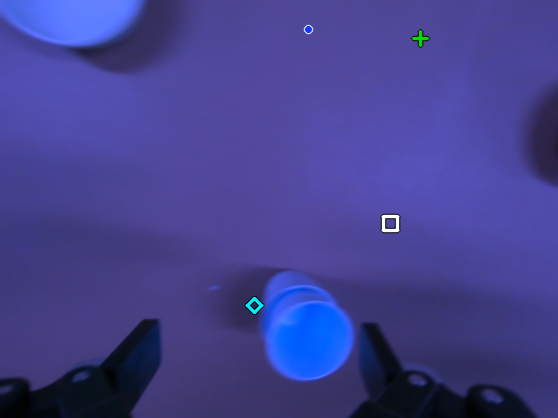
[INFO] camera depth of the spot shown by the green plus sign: 15 inches
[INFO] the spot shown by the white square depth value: 16 inches
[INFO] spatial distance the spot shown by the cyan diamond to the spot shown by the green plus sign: 15 inches
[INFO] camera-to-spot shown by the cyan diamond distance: 16 inches
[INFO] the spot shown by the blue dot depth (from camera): 15 inches
